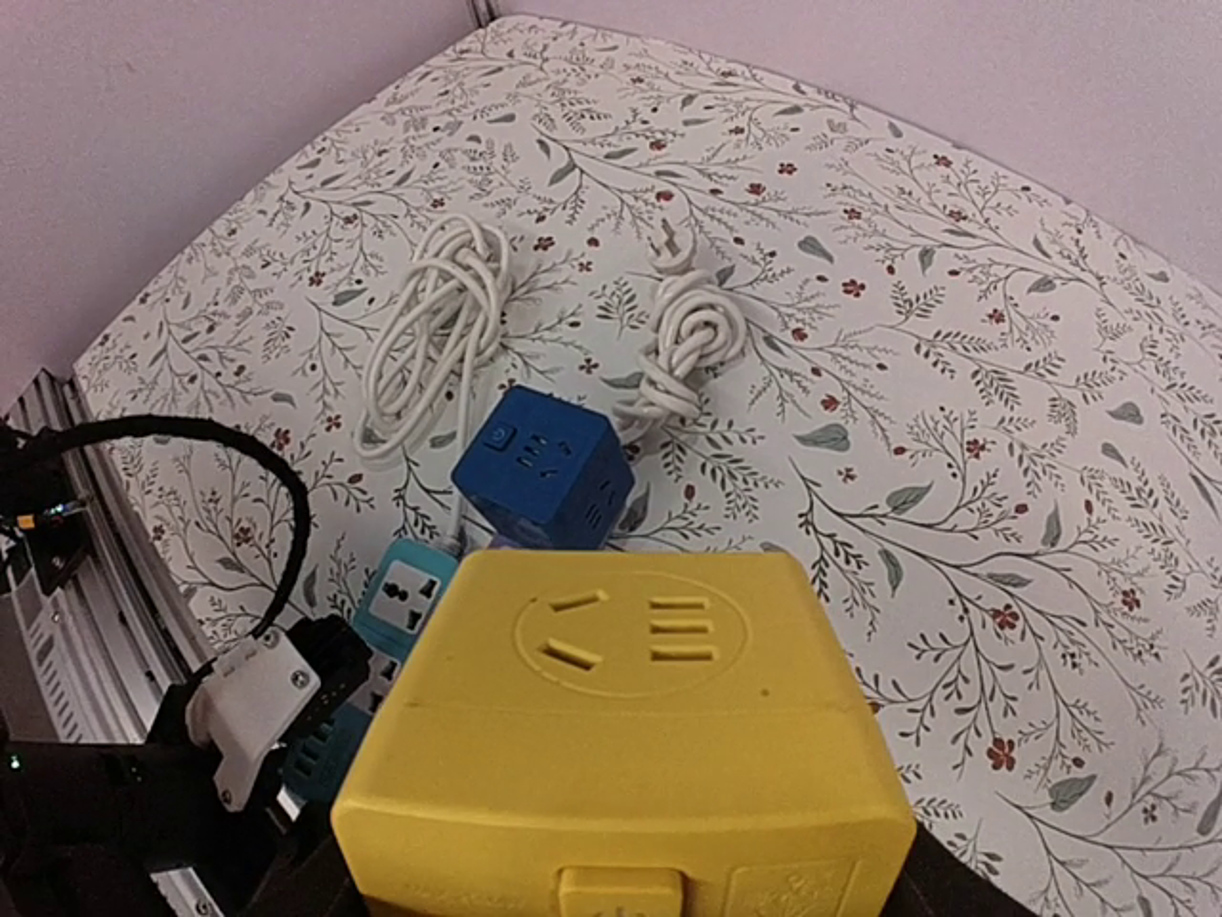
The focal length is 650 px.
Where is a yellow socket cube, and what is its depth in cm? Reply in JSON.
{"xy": [631, 747], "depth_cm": 6.3}
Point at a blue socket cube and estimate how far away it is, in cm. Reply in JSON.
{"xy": [548, 465], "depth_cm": 28.9}
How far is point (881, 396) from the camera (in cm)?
38.5
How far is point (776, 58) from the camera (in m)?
0.56
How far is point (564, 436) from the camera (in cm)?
29.4
